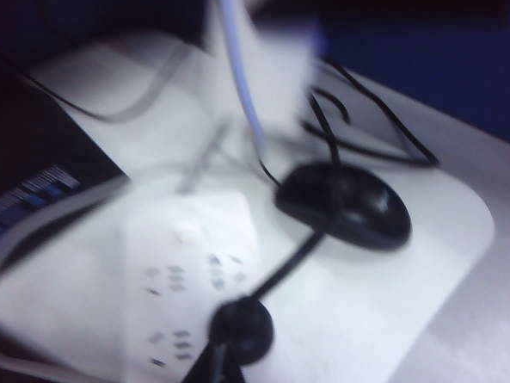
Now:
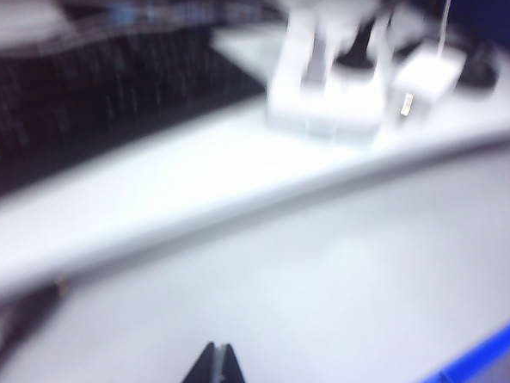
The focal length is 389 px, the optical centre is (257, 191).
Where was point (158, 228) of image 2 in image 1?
out of view
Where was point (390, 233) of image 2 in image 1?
out of view
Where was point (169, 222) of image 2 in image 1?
out of view
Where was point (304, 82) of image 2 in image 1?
out of view
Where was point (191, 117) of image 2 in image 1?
out of view
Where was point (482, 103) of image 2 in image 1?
[398, 279]
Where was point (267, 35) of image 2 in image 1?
[90, 243]
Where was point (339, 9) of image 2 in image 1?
[181, 129]
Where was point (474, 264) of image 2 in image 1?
out of view
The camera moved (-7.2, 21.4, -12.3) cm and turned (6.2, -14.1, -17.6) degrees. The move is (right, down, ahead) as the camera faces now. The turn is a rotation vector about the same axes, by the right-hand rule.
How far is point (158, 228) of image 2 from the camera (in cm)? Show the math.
In image 1: out of view, so can't triangulate
Estimated depth: about 22.8 cm
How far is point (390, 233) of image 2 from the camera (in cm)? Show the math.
In image 1: out of view, so can't triangulate
Estimated depth: about 30.8 cm
